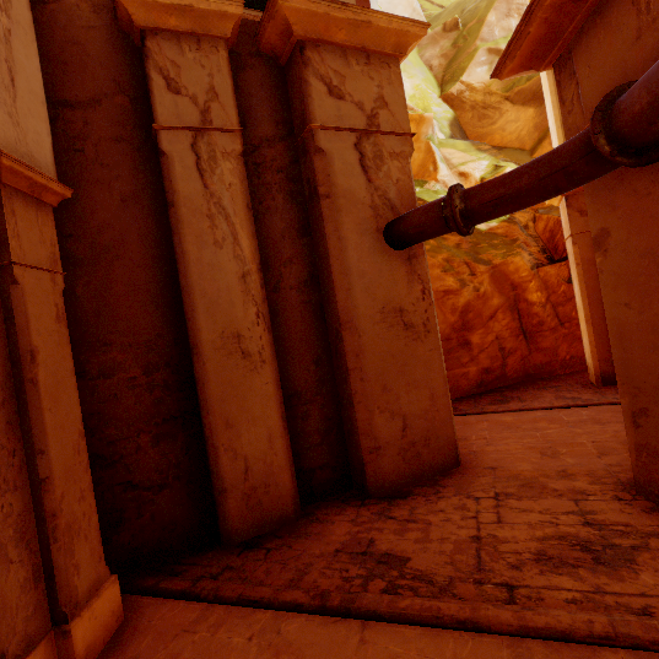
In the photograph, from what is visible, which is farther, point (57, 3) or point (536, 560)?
point (57, 3)

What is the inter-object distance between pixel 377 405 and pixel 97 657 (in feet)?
14.0

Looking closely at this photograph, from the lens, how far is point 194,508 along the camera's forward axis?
5.46 meters

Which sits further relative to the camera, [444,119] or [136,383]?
[444,119]

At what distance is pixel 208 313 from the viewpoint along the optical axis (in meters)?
5.39

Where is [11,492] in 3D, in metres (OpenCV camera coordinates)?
(-2.65, 1.36, 3.22)

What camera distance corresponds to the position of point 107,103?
5356 mm

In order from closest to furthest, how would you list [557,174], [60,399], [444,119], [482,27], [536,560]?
1. [60,399]
2. [536,560]
3. [557,174]
4. [444,119]
5. [482,27]

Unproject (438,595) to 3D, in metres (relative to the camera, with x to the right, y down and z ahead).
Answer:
(1.03, 2.53, 3.76)

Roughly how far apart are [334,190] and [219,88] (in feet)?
7.20

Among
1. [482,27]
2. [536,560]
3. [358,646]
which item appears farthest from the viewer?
[482,27]

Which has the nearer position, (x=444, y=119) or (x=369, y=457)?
(x=369, y=457)

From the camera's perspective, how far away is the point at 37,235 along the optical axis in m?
3.80

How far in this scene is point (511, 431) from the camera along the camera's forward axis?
8.17 meters

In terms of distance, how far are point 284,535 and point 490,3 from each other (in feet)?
84.0

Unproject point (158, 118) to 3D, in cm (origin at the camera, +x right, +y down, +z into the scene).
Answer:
(-234, -289, 531)

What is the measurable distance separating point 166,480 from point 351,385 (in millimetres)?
2938

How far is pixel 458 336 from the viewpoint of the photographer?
12.0 metres

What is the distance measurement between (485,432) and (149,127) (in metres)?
8.24

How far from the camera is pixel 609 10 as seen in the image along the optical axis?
4145 mm

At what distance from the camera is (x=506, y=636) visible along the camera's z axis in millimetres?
3196

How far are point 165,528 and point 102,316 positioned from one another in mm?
2981

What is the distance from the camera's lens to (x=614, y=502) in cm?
491
